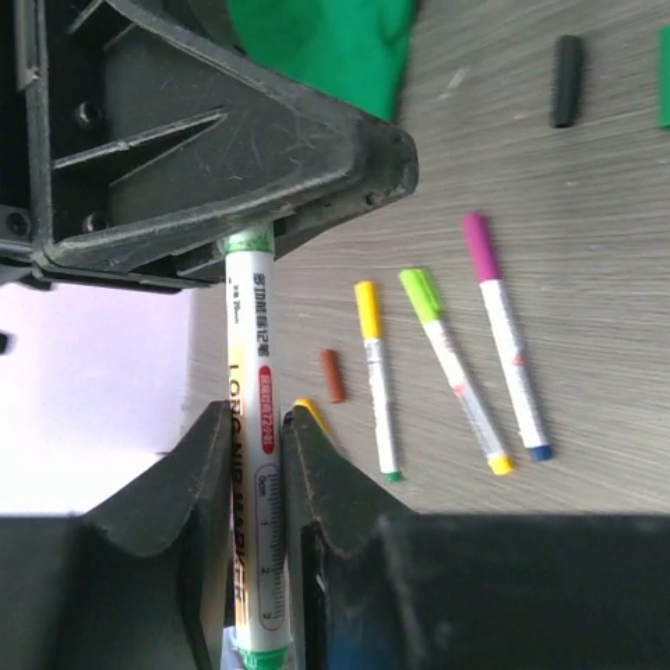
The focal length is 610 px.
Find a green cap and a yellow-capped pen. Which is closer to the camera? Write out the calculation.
Green cap: at (413, 278), depth ≈ 38.7 cm
Yellow-capped pen: at (365, 289), depth ≈ 43.3 cm
Depths: 38.7 < 43.3
Answer: green cap
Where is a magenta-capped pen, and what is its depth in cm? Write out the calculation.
Location: (508, 342)
Endpoints: (473, 214), (541, 460)
Size in the image = √((541 - 473)² + (460 - 214)²) = 255 px
True size ≈ 14.0 cm
Distance from the camera = focal length × true size / size in the image = 610 × 14.0 / 255 = 33.5 cm
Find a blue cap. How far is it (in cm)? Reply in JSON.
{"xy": [540, 454], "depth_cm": 30.4}
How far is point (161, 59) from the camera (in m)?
0.141
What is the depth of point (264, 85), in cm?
12.2
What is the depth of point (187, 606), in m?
0.062
